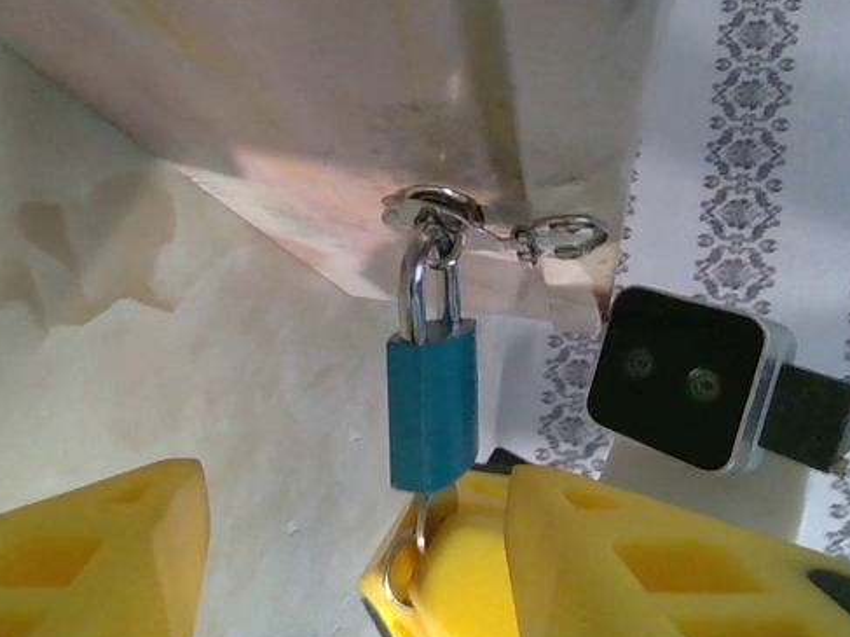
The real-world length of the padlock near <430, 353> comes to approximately 4.3cm.
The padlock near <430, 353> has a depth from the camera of 10.8cm.
